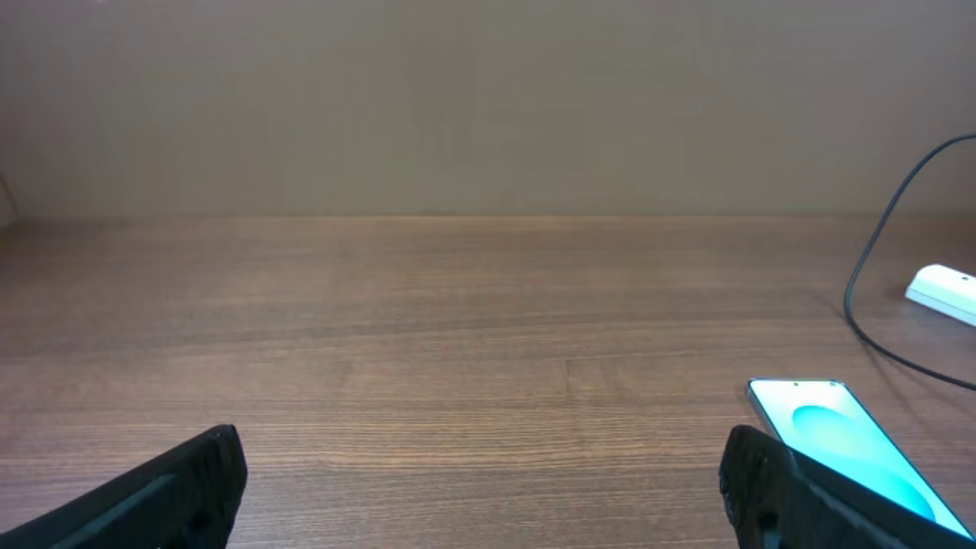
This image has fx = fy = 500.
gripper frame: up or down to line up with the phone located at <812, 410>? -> down
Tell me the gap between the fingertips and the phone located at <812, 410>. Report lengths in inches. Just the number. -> 12.9
